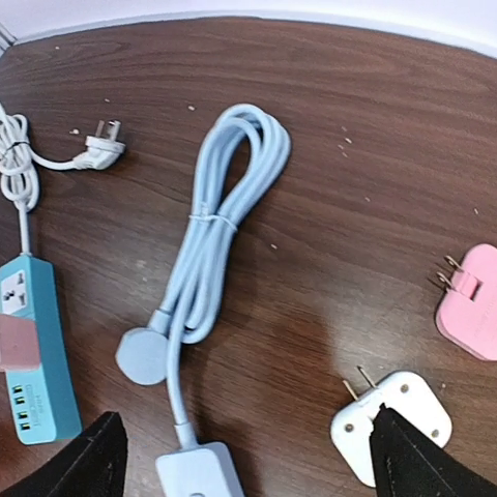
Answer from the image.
Input: If I put my fingers on the right side of the white adapter seen at <413, 400>, from the camera's view, are they between the white adapter seen at <413, 400> and the plug?
A. no
B. yes
Output: A. no
Input: Which edge should a side-to-side scan start from, right or left, if the plug is meant to come ahead of the white adapter seen at <413, 400>?
A. left
B. right
Output: A. left
Input: To crop the white adapter seen at <413, 400> out of the photo while keeping the pink adapter seen at <487, 300>, which edge should you trim from: top or bottom?
A. top
B. bottom
Output: B. bottom
Input: If you read the image row by row starting at the top edge, which of the pink adapter seen at <487, 300> or the white adapter seen at <413, 400> comes up first?
A. the pink adapter
B. the white adapter
Output: A. the pink adapter
